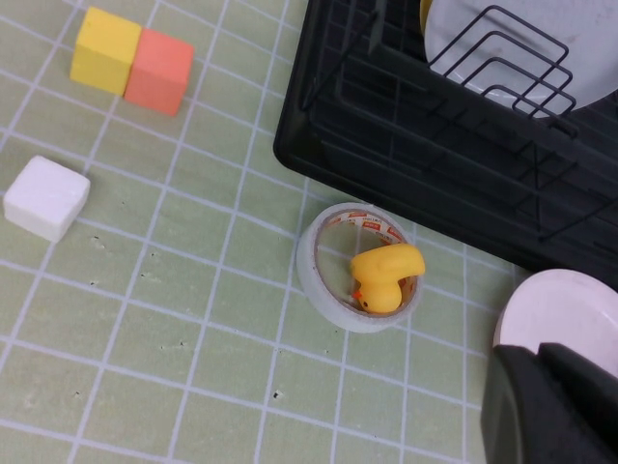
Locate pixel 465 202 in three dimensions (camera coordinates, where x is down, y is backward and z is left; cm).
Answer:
(-2.9, -45.0, -12.3)

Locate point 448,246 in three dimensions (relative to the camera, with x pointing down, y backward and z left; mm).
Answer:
(6, -477, -116)

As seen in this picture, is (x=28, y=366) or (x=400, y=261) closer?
(x=28, y=366)

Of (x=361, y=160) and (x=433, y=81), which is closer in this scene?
(x=433, y=81)

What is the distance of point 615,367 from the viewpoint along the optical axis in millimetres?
495

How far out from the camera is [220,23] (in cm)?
48.7

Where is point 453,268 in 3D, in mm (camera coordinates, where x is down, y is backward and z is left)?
(23, -469, -118)

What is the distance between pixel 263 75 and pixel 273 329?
21.8 centimetres

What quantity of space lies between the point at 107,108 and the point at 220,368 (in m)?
0.194

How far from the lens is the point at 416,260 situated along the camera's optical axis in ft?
1.310

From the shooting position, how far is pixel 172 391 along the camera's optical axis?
33.5cm

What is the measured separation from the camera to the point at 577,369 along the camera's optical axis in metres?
0.098

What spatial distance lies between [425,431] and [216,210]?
0.676ft

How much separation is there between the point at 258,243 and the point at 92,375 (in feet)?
0.451

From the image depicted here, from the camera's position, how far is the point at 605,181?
57.6cm

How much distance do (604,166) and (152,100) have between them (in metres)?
0.311

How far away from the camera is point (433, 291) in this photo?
17.70 inches

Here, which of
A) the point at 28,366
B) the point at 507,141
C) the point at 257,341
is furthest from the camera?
the point at 507,141

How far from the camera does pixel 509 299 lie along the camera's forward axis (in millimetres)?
454

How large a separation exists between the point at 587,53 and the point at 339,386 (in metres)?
0.344

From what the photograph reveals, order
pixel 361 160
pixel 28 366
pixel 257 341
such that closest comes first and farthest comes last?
pixel 28 366 < pixel 257 341 < pixel 361 160

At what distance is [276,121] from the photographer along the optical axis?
463 millimetres

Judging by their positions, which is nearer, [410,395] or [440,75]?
[440,75]
